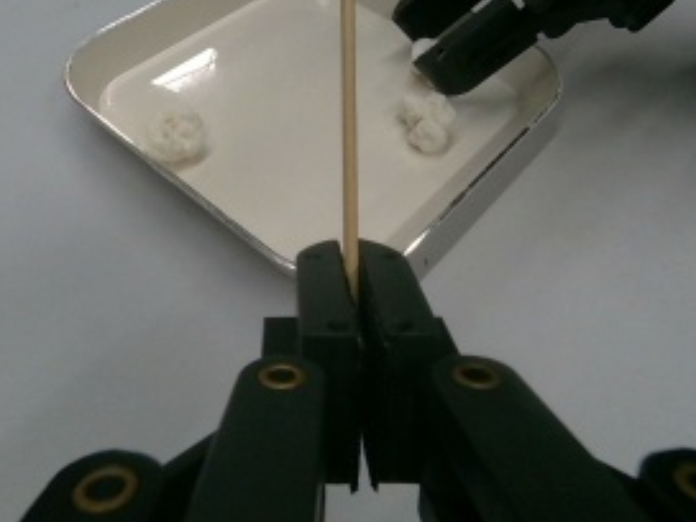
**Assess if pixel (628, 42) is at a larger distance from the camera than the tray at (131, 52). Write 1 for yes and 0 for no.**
1

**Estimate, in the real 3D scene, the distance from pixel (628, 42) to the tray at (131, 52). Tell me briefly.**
Close to 22.7 centimetres.

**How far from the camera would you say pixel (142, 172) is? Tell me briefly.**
Its depth is about 19.5 centimetres.

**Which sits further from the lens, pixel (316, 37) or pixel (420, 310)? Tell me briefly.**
Pixel (316, 37), I'd say.

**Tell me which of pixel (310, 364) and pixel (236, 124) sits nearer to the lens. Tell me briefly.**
Pixel (310, 364) is closer to the camera.

